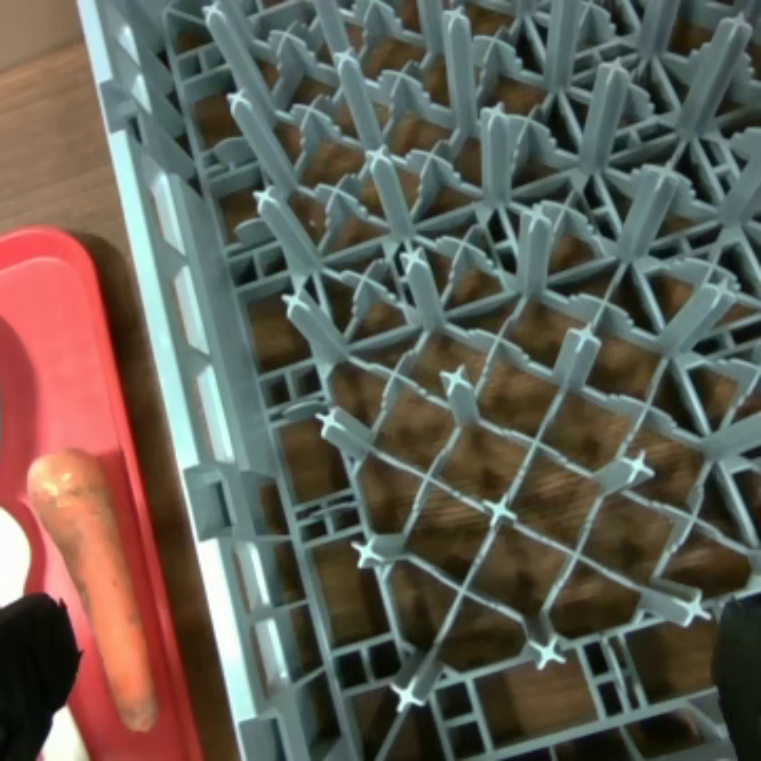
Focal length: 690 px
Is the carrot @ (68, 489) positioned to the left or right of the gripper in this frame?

left

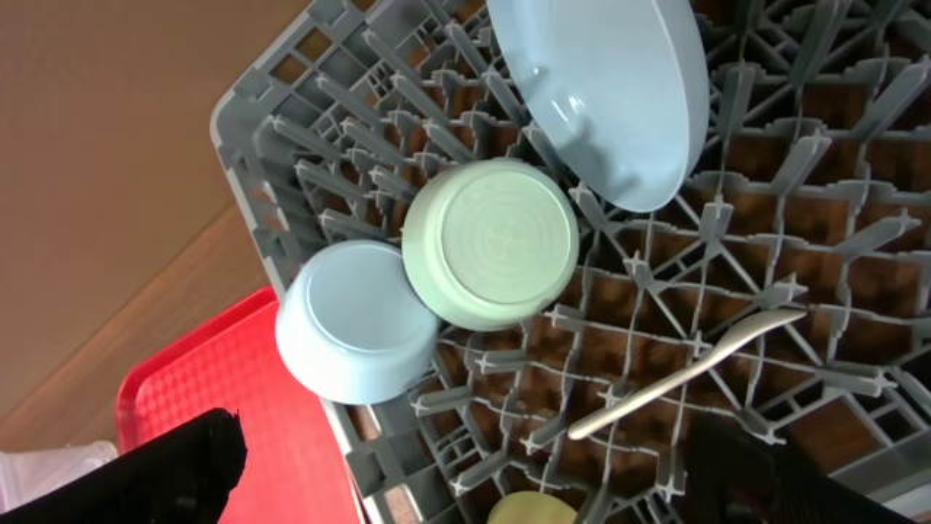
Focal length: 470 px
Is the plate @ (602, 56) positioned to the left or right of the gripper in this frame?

right

